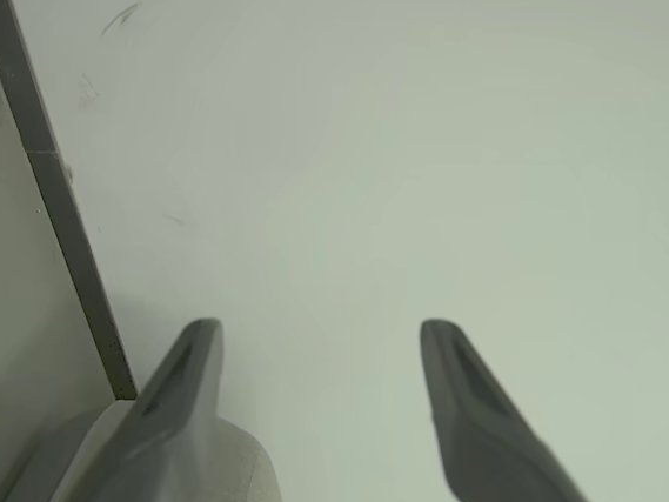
Q: Find the depth of the spot at pixel (94, 158). Answer in mm. A rough figure will do.
A: 797 millimeters.
Q: The spot at pixel (325, 73): less than 500 millimeters from camera?
A: Nope.
Q: How much is the distance from the spot at pixel (280, 27) to the spot at pixel (172, 153) in mm? A rough figure will do.
A: 225 millimeters.
Q: distance camera the spot at pixel (172, 153)
Answer in mm. A rough figure will do.
A: 783 millimeters.
Q: Please compare the spot at pixel (238, 302) and the spot at pixel (280, 27) and say which is nearer to the camera.
A: The spot at pixel (280, 27).
